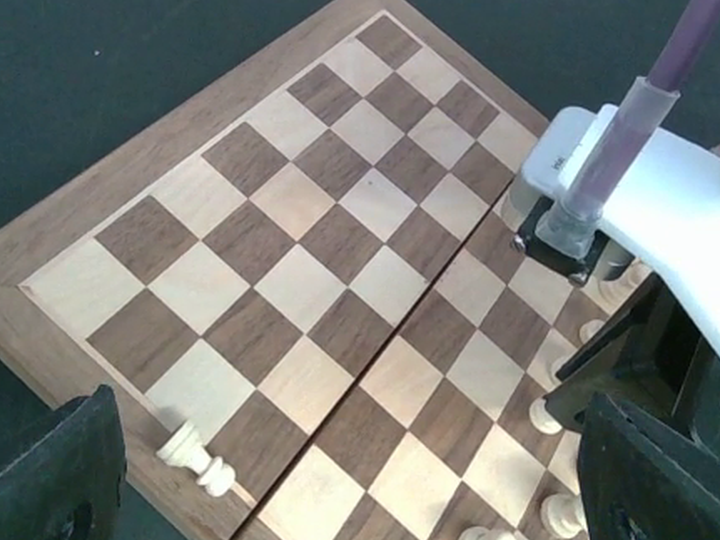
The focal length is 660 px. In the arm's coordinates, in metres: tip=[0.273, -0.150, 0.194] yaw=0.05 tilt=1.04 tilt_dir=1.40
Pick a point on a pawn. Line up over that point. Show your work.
Pawn: pixel (182, 453)
Where the gripper would land: (190, 535)
Offset right in the image ≈ -0.008 m
Offset up in the image ≈ 0.025 m
Image right, in the arm's axes = (cos(yaw), sin(yaw)) = (cos(0.05), sin(0.05)) = (0.999, 0.050)
Image up, in the arm's axes = (-sin(yaw), cos(yaw)) = (-0.050, 0.999)
Move = offset right · image right + offset up · image up = -0.008 · (0.999, 0.050) + 0.025 · (-0.050, 0.999) = (-0.009, 0.025) m
Target = tip + move = (0.273, -0.150) + (-0.009, 0.025) = (0.264, -0.125) m
Distance to move = √((-0.009)² + 0.025²) = 0.027 m
Lined up to begin with (within 0.02 m)? 0.027 ≥ 0.02, so no
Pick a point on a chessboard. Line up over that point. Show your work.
Chessboard: pixel (226, 275)
Where the gripper would land: (190, 535)
Offset right in the image ≈ 0.001 m
Offset up in the image ≈ 0.099 m
Image right, in the arm's axes = (cos(yaw), sin(yaw)) = (cos(0.05), sin(0.05)) = (0.999, 0.050)
Image up, in the arm's axes = (-sin(yaw), cos(yaw)) = (-0.050, 0.999)
Move = offset right · image right + offset up · image up = 0.001 · (0.999, 0.050) + 0.099 · (-0.050, 0.999) = (-0.004, 0.099) m
Target = tip + move = (0.273, -0.150) + (-0.004, 0.099) = (0.269, -0.051) m
Distance to move = √((-0.004)² + 0.099²) = 0.099 m
Lined up to begin with (within 0.02 m)? 0.099 ≥ 0.02, so no
